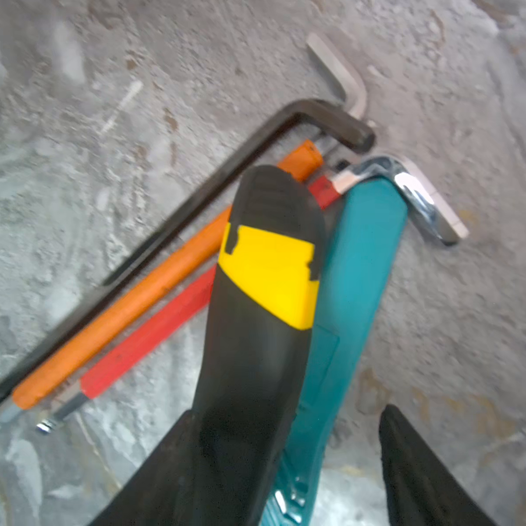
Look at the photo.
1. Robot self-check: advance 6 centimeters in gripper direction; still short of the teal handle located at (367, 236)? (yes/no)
no
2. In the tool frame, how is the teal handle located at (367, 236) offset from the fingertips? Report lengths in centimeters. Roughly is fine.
3 centimeters to the right, then 5 centimeters up, then 4 centimeters forward
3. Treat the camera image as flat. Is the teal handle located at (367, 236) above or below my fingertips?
above
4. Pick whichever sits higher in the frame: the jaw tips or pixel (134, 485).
the jaw tips
